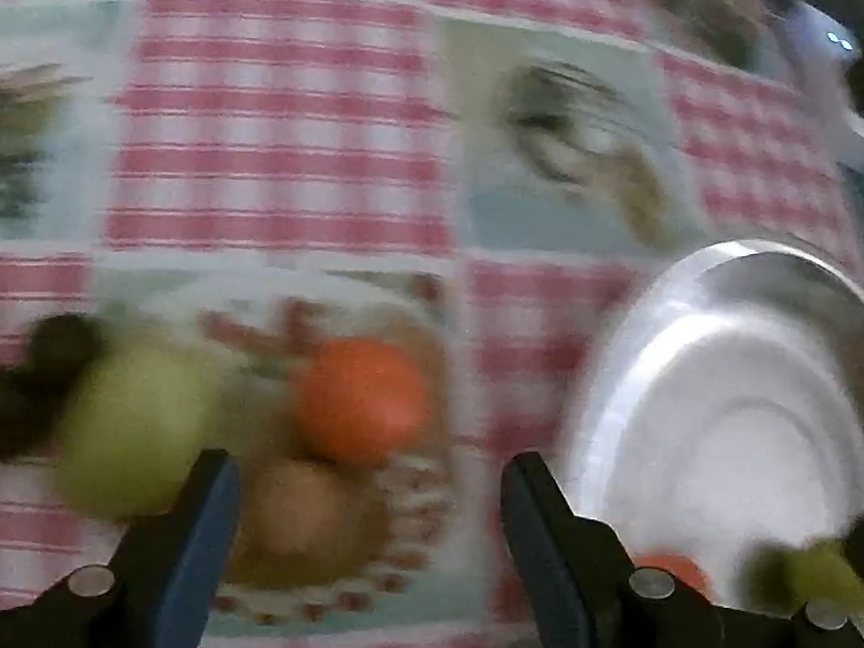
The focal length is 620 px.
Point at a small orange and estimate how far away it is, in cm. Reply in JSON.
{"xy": [362, 393], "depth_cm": 16.1}
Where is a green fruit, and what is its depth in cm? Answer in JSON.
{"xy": [133, 425], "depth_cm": 14.2}
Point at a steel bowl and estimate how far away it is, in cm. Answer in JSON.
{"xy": [752, 407], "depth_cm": 21.7}
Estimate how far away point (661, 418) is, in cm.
20.5
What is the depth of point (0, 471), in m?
0.159
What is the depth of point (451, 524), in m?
0.181
